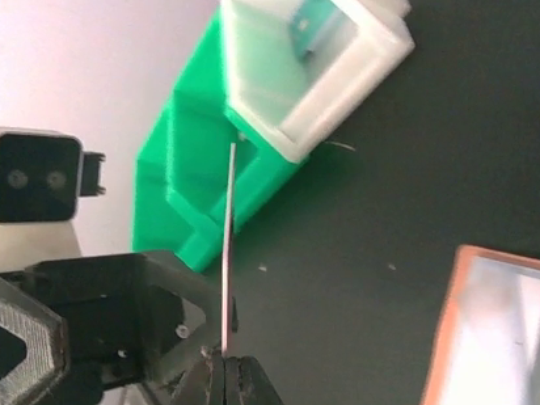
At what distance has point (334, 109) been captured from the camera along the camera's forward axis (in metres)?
0.354

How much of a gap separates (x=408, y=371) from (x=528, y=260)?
0.092 metres

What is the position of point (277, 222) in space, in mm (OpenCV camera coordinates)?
(5, 17, 449)

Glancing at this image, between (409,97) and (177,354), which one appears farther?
(409,97)

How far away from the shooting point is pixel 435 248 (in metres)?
0.293

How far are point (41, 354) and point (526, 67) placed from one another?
0.847ft

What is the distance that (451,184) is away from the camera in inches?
11.61

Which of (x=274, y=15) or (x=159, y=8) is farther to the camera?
(x=159, y=8)

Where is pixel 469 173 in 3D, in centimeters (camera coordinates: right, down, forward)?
(10.6, -1.5, 28.6)

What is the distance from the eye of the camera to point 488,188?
0.273 meters

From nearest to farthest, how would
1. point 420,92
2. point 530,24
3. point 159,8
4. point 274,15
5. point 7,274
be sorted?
point 7,274 < point 530,24 < point 420,92 < point 274,15 < point 159,8

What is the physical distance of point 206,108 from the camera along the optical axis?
1.796ft

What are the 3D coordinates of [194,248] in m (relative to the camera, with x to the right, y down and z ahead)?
(-0.074, 0.045, 0.494)

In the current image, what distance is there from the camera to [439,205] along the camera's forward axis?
0.299 meters

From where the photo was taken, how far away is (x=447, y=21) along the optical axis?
326mm

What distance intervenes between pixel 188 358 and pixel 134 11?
59.4 centimetres

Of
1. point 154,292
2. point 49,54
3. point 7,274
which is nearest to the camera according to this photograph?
point 7,274

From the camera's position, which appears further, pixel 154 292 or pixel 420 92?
pixel 420 92

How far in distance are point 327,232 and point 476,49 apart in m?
0.155

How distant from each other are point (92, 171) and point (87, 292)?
0.059 metres

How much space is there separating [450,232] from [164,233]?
14.18 inches

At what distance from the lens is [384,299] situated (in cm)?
31.8

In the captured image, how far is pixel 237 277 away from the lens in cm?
49.1
